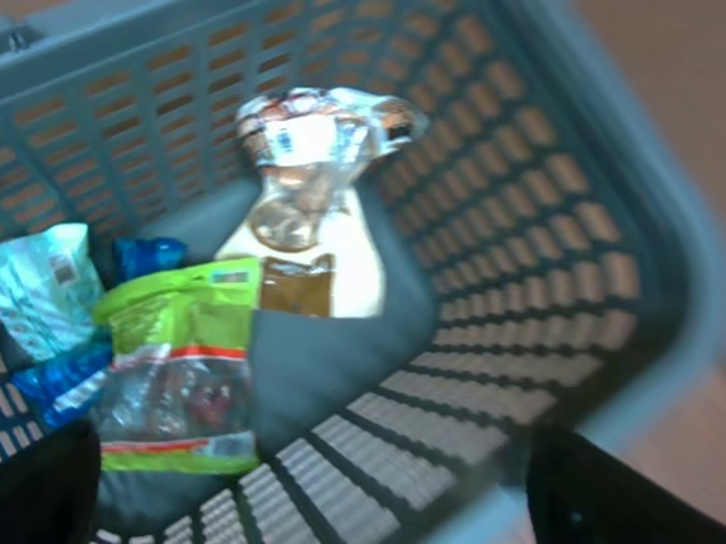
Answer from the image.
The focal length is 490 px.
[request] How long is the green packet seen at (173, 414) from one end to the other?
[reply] 173 millimeters
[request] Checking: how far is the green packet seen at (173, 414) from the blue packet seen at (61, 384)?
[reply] 94 millimeters
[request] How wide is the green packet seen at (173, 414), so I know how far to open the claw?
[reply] 116 millimeters
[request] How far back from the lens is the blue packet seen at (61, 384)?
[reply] 401 millimeters
